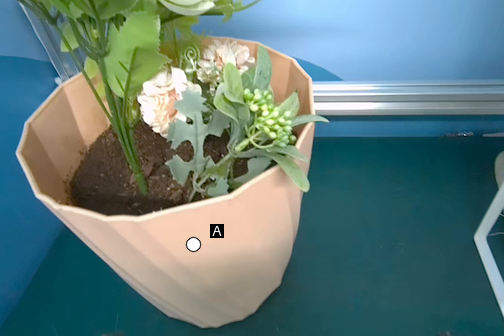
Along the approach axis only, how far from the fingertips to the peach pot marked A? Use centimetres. 6.5 centimeters.
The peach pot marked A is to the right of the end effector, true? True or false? False.
